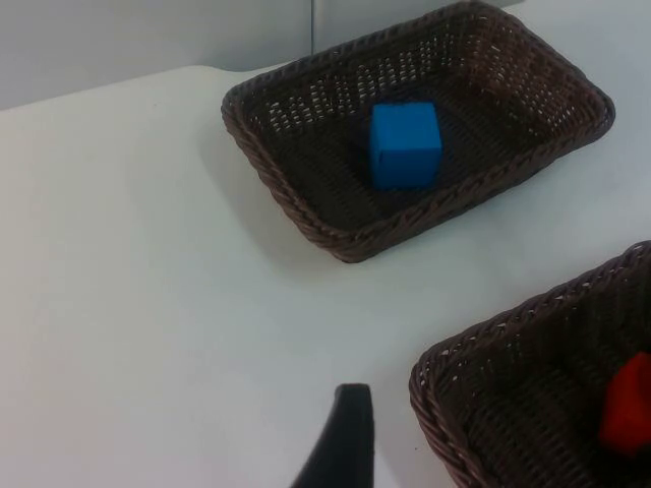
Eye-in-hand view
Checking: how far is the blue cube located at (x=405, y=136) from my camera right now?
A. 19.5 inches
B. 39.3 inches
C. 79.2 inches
A. 19.5 inches
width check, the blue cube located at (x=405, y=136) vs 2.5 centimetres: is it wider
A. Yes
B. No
A. Yes
